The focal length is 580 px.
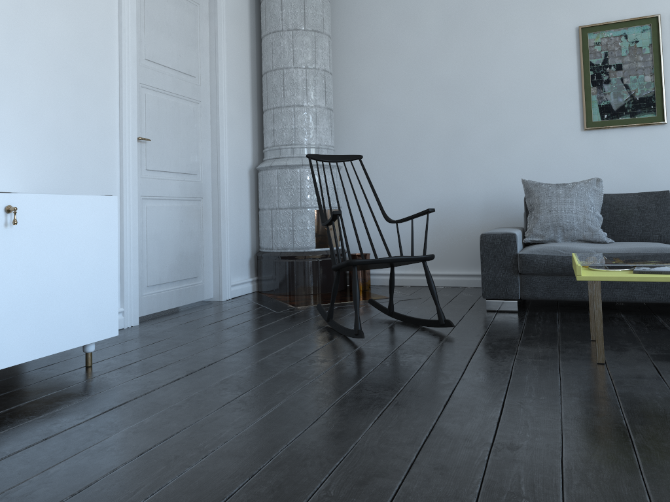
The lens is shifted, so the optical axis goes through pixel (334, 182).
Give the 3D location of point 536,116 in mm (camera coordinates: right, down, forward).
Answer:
(1596, -527, 4572)

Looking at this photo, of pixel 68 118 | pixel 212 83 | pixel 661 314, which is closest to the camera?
pixel 68 118

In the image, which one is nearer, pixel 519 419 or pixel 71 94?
pixel 519 419

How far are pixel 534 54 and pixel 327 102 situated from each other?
5.60 feet

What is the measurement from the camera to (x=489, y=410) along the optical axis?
5.86 feet

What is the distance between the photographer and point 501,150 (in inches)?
183

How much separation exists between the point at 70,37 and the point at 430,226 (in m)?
3.05

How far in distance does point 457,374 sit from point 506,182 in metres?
2.71

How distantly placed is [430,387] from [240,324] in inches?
62.3

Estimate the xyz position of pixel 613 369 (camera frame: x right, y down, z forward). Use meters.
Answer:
(1.06, 0.71, 2.20)

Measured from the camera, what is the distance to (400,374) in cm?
221

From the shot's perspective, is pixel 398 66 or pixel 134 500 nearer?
pixel 134 500

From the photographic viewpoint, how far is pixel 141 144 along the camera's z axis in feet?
11.9

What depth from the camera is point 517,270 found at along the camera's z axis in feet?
11.4

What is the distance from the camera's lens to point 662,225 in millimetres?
3853

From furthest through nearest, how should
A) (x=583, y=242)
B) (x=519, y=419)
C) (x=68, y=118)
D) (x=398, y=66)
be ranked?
(x=398, y=66) → (x=583, y=242) → (x=68, y=118) → (x=519, y=419)

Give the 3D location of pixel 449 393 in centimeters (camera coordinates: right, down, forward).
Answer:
(39, 72, 197)

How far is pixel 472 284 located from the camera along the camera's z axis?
184 inches

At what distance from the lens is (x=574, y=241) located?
3.79 metres

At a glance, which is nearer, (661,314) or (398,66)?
(661,314)

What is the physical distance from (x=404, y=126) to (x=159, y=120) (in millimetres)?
2092

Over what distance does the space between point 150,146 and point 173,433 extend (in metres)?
2.38

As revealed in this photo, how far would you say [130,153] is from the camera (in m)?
3.43
